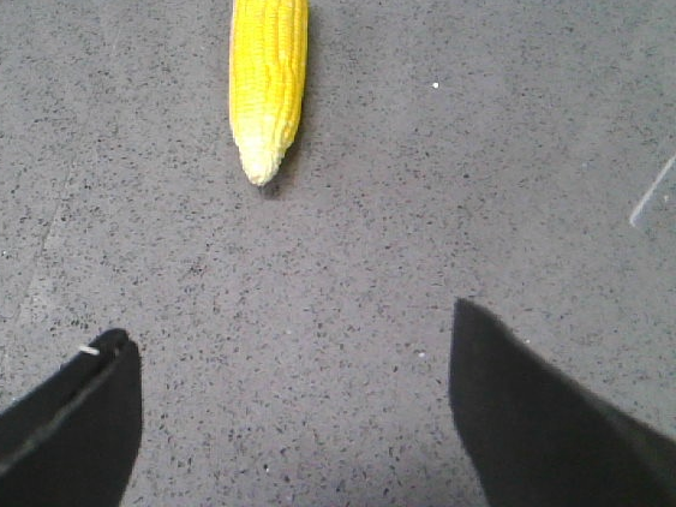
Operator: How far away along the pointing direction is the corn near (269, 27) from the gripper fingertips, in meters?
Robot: 0.285
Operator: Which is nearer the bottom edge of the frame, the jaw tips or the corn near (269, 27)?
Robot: the jaw tips
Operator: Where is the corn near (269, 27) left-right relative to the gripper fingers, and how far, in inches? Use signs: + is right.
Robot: -0.7
